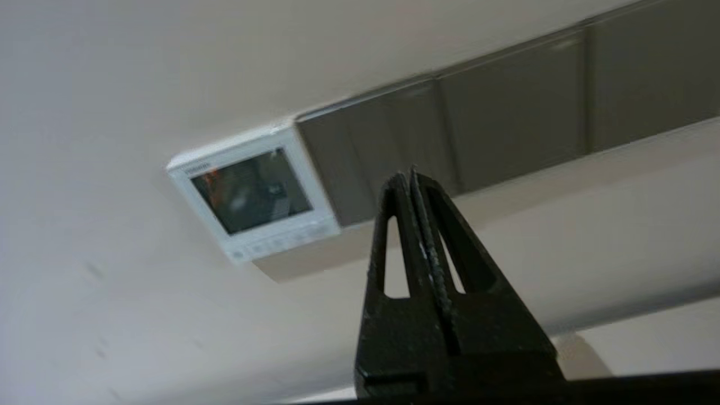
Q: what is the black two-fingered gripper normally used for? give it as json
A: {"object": "black gripper", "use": "grasping and holding things"}
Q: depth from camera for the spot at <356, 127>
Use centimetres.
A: It's 22.4 cm away.
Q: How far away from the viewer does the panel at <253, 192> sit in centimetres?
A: 23.7 cm from the camera.
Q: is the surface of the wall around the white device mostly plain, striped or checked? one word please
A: plain
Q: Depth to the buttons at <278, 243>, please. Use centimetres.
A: The depth is 25.9 cm.
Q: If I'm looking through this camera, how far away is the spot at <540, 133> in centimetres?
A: 23.0 cm.
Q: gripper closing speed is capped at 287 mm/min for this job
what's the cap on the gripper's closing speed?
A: 287 mm/min
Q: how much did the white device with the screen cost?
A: can't tell from the photo
